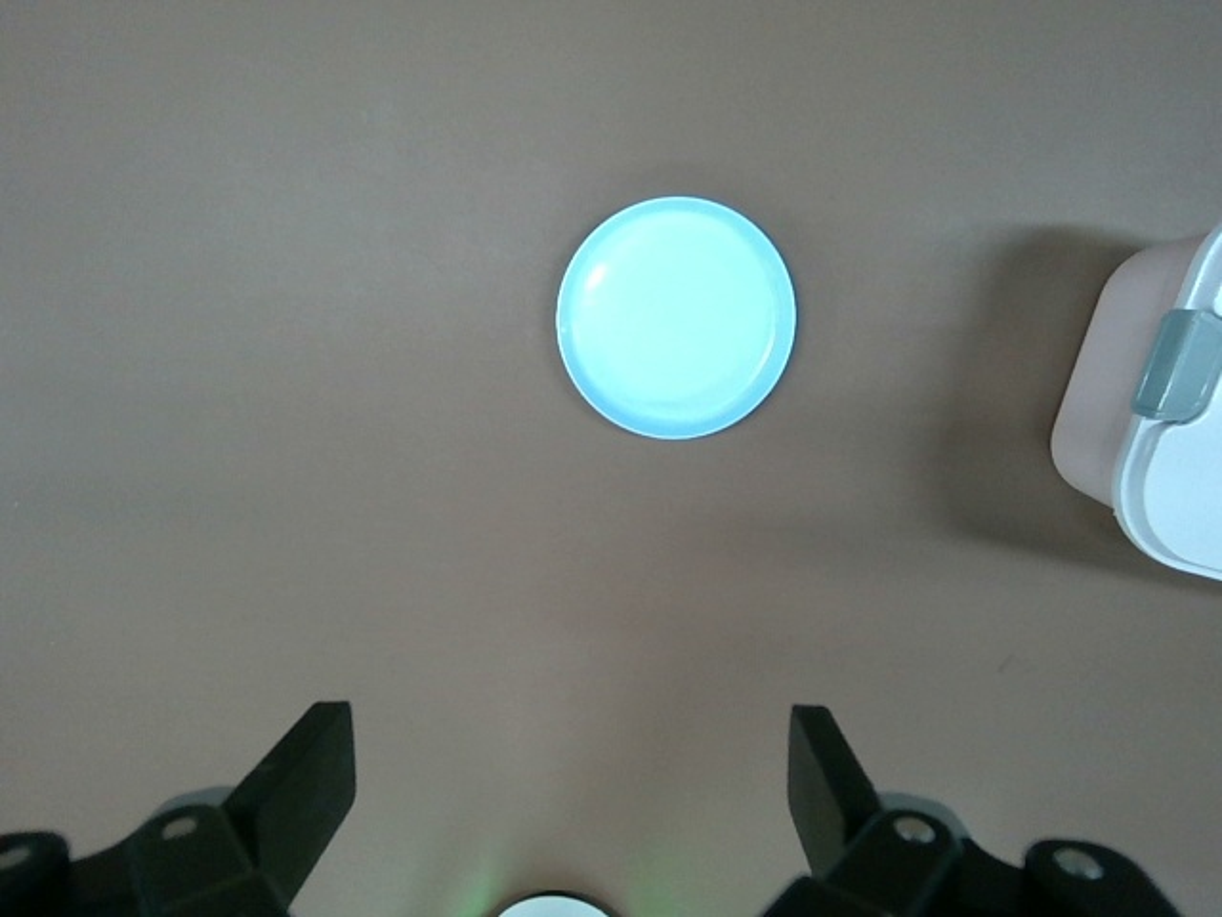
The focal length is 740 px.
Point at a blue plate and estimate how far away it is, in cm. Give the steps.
Position in the image: (676, 316)
Opposite edges: (676, 197), (676, 438)
Span in pixels = 438 − 197 = 241 px
Real span ≈ 18.6 cm
Distance from the camera = focal length × real span / span in pixels = 740 × 18.6 / 241 = 57.1 cm
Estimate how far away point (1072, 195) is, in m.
0.562
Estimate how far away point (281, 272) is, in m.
0.604
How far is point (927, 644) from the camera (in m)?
0.640
